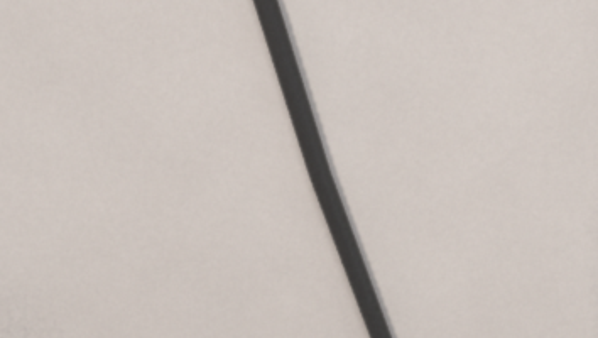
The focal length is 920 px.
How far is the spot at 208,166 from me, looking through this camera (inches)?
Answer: 5.2 in
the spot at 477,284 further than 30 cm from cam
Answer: no
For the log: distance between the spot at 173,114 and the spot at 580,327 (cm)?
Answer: 6.9 cm
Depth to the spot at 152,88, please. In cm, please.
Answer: 12.8 cm
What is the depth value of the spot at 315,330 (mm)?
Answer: 141 mm
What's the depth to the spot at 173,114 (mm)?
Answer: 130 mm
